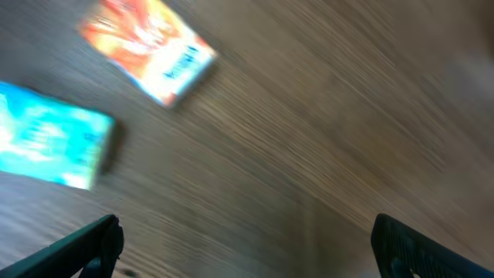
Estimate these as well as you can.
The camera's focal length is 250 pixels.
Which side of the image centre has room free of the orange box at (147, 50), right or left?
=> right
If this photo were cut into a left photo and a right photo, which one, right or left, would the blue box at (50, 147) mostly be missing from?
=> right
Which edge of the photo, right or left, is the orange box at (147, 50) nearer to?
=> left
